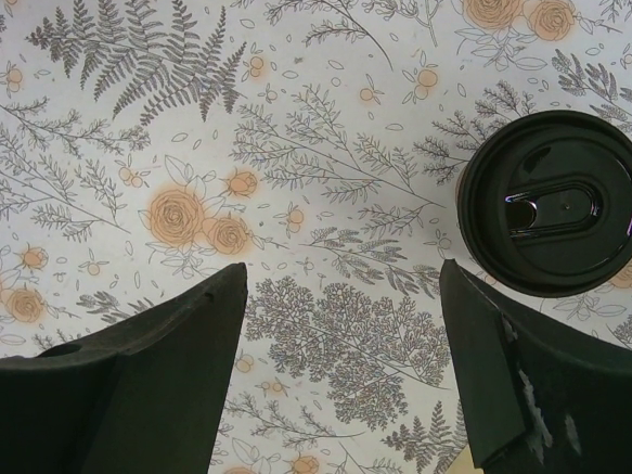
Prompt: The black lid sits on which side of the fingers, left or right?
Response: Right

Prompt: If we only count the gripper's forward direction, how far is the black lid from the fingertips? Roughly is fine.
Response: 2 in

